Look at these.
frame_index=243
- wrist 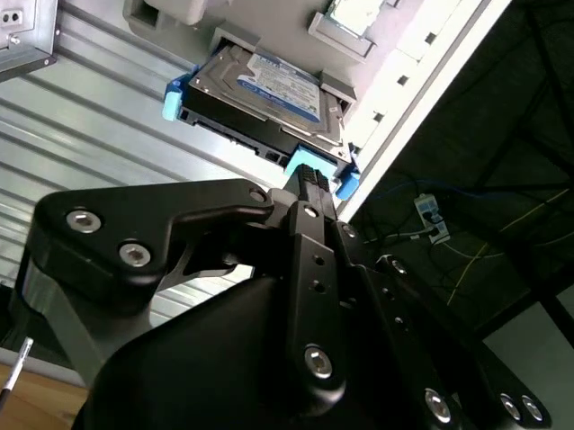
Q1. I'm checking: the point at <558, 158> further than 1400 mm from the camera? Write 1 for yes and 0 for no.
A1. 0

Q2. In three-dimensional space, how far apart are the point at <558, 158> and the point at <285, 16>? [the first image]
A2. 1021 mm

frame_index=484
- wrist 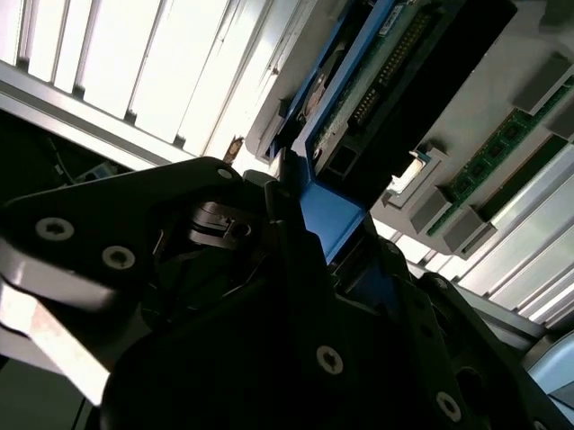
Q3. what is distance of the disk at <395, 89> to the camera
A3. 108 mm

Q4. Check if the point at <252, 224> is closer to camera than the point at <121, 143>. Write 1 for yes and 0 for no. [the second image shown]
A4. 1

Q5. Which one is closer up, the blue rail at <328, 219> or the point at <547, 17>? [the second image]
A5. the blue rail at <328, 219>

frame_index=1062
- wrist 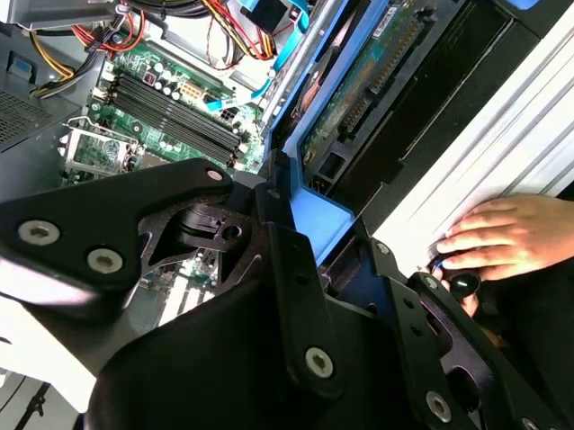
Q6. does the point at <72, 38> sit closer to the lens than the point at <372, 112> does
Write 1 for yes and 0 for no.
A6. 0

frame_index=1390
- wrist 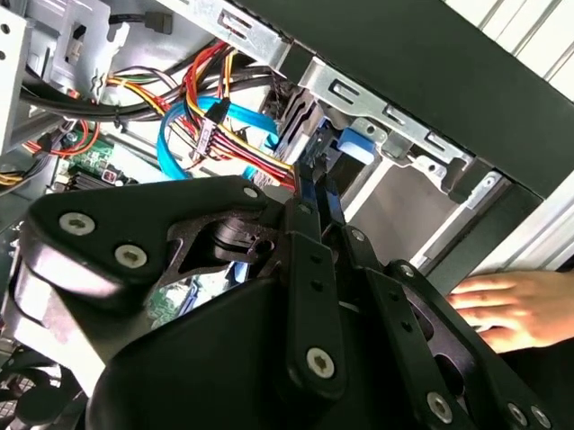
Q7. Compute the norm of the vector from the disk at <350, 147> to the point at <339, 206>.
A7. 30 mm

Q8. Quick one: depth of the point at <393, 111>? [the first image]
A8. 344 mm

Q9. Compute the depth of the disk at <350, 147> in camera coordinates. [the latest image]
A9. 155 mm

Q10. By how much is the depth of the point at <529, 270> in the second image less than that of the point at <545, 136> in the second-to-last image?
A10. 62 mm

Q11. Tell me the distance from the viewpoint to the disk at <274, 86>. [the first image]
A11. 241 mm

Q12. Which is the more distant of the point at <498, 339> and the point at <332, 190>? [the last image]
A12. the point at <498, 339>

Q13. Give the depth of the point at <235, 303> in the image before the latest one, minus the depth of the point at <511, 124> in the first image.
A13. -1068 mm

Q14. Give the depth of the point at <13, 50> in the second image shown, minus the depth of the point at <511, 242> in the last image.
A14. -137 mm

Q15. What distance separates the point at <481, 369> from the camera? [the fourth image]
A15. 89 mm

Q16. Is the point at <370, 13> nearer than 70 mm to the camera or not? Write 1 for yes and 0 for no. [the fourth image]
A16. 0

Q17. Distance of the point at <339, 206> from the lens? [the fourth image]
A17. 142 mm

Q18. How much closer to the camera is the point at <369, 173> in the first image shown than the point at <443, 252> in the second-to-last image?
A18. 71 mm

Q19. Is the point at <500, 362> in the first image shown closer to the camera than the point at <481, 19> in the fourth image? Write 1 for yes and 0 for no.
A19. 1

